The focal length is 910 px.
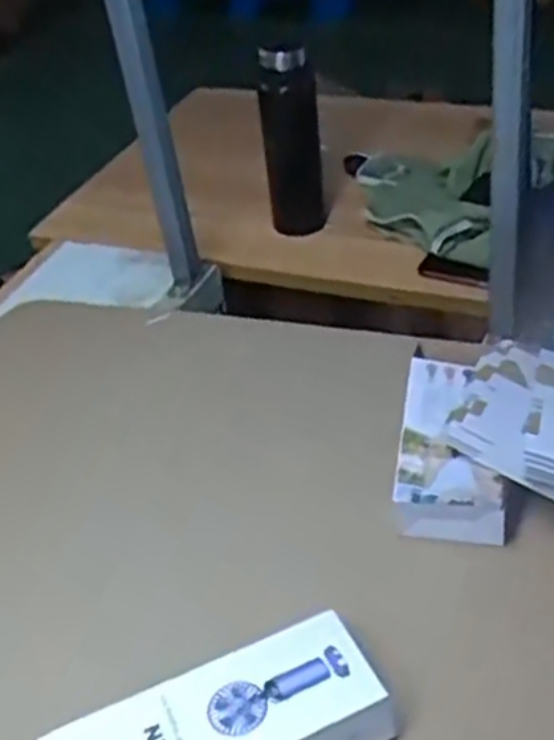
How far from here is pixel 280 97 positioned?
1215 millimetres

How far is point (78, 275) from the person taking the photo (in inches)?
52.23

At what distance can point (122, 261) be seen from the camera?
4.290 feet

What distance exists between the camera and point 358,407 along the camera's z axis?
1.134 metres

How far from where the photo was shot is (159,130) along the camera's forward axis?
111.7 centimetres

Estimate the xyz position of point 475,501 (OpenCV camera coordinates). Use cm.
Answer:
(17.5, 11.7, 80.0)

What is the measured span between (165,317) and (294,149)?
0.311 meters

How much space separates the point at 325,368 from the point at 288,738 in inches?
21.41

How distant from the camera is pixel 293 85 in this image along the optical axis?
1.202 m

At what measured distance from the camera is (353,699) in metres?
0.671

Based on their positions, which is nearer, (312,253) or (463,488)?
(463,488)

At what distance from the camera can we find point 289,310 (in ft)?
4.179

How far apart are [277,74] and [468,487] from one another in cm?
63.9

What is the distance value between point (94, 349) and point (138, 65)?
0.355 m

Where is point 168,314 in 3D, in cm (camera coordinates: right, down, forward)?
(-13.8, -7.0, 117.0)

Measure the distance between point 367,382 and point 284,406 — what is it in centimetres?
11.9

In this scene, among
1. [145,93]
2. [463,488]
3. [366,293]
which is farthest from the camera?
[366,293]

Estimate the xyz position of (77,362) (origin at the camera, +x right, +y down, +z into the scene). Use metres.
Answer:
(-0.261, -0.009, 1.191)

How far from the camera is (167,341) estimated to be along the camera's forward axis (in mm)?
1171

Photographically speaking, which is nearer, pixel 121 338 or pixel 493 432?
pixel 493 432

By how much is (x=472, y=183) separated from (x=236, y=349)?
0.440 m

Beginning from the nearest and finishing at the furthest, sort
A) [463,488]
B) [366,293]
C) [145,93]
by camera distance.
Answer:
[463,488]
[145,93]
[366,293]

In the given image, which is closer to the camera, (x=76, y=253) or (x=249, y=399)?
(x=249, y=399)
